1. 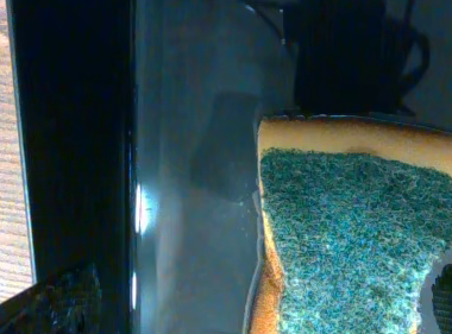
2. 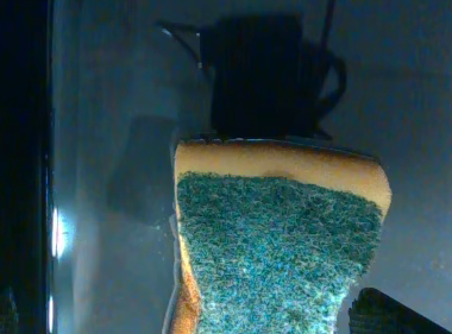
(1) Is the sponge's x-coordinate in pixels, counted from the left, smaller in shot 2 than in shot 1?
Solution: yes
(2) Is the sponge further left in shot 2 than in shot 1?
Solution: yes
